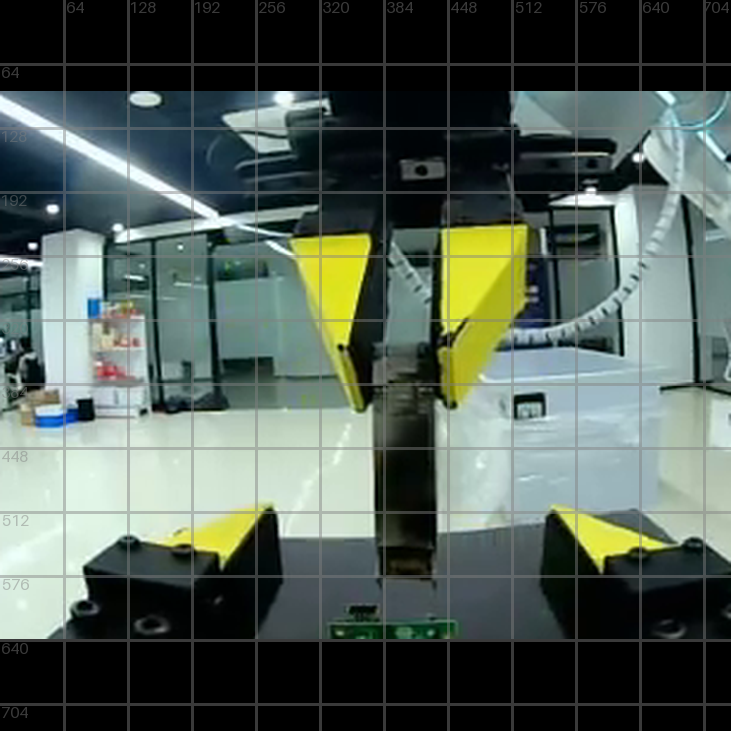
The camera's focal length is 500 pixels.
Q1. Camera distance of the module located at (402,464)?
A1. 0.11 m

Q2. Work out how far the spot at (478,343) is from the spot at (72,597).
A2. 2.37 m

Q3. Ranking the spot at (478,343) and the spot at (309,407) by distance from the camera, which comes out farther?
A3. the spot at (309,407)

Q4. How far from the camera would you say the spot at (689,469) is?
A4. 2.80 m

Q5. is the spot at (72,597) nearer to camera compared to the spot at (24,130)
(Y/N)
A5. Y

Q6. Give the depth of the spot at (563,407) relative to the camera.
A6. 2.28 m

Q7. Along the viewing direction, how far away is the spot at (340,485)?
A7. 3.26 m

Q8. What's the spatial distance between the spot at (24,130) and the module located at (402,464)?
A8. 4.39 m

